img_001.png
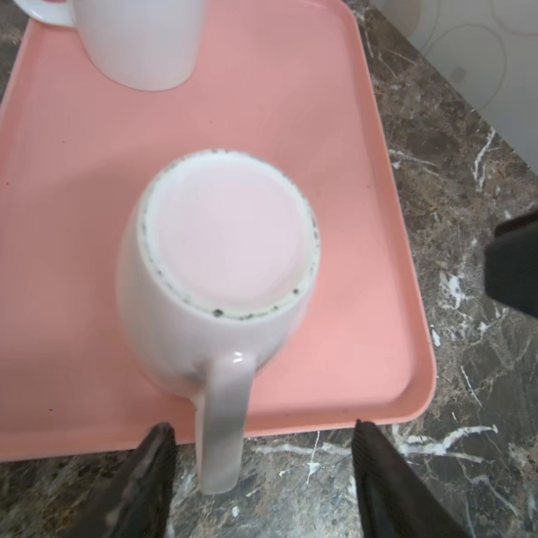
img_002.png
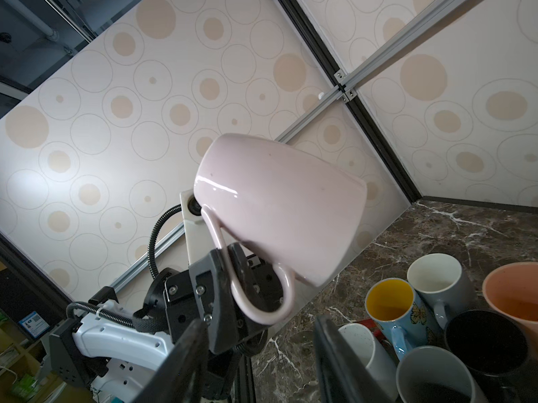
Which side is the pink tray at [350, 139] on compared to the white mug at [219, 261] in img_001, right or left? right
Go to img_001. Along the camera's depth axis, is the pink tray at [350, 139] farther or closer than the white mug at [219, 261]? farther
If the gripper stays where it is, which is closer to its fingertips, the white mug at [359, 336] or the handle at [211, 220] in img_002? handle
